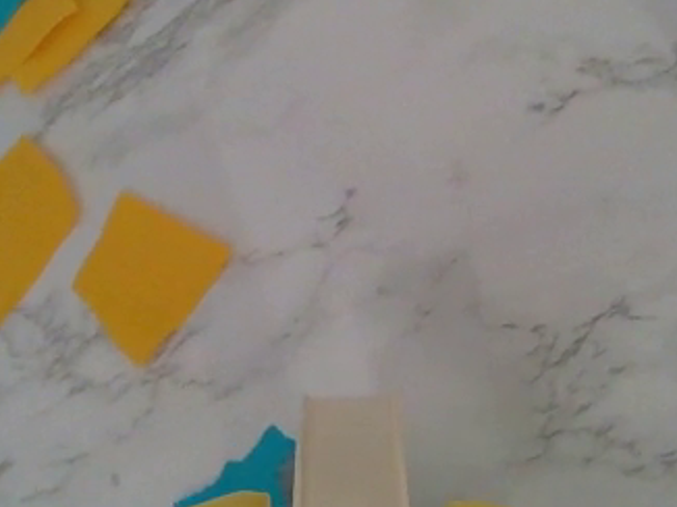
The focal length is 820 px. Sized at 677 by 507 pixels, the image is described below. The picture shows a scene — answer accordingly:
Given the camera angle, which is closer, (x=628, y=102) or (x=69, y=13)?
(x=628, y=102)

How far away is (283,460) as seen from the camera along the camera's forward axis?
0.834 feet

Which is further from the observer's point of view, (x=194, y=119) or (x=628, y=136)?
(x=194, y=119)

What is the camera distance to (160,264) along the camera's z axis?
0.288 metres

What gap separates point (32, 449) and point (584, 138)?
0.212 metres

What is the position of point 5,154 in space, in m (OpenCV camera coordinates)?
(-0.133, -0.039, 0.326)

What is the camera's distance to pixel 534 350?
0.238 meters

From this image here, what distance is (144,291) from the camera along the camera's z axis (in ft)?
0.942

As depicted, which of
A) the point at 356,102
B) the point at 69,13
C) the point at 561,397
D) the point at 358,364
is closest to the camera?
the point at 561,397

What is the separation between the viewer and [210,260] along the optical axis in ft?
0.924

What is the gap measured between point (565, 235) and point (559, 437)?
0.192 feet

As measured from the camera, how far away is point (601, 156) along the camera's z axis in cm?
24.6

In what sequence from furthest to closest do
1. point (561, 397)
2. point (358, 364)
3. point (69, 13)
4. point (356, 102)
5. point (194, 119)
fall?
point (69, 13) > point (194, 119) > point (356, 102) > point (358, 364) > point (561, 397)

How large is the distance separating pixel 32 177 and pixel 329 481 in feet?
0.833

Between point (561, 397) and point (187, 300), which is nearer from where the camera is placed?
point (561, 397)

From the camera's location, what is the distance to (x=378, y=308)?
0.843ft

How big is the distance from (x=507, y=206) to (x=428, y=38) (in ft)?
0.221

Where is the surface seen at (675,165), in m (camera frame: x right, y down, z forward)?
(0.099, -0.026, 0.238)

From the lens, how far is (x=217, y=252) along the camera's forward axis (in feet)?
0.924

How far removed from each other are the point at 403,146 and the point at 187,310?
91 mm

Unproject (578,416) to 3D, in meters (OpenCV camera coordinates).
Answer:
(0.067, 0.046, 0.229)

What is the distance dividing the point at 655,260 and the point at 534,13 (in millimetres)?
91

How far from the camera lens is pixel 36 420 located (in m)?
0.288
